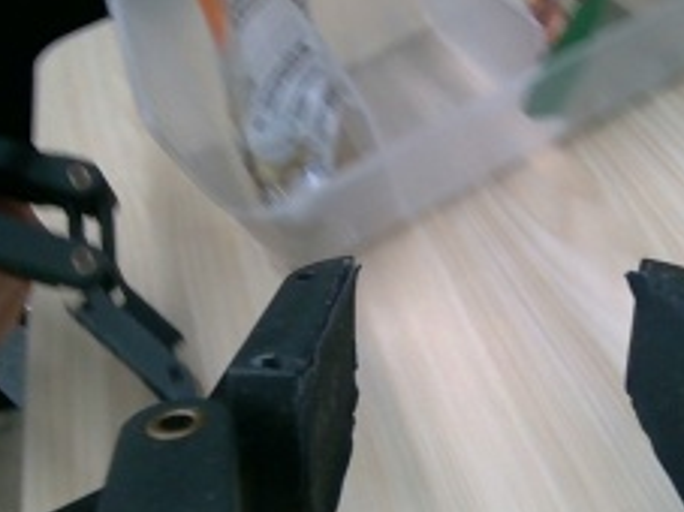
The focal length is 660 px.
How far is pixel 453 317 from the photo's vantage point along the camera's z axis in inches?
9.90

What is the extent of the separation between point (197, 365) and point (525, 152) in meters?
0.168

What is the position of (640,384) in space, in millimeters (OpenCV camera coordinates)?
(45, 19, 93)

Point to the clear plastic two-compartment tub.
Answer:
[396, 185]

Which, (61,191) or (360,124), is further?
(360,124)

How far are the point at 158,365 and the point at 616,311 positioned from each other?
0.512 ft

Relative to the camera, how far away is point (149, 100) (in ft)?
0.823

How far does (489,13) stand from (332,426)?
262mm

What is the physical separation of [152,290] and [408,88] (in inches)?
6.39

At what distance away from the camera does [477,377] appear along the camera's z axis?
9.16 inches

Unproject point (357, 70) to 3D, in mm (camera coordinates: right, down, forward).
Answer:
(9, -103, 364)

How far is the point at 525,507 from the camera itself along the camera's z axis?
0.200 meters

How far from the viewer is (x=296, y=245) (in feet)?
0.876

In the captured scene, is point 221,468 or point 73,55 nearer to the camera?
point 221,468

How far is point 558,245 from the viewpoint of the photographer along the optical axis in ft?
0.831

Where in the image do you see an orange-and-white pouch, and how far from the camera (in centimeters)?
[266, 64], 26.3 centimeters

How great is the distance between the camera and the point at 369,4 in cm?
35.3

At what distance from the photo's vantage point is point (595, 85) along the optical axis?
10.25 inches

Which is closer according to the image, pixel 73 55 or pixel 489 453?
pixel 489 453
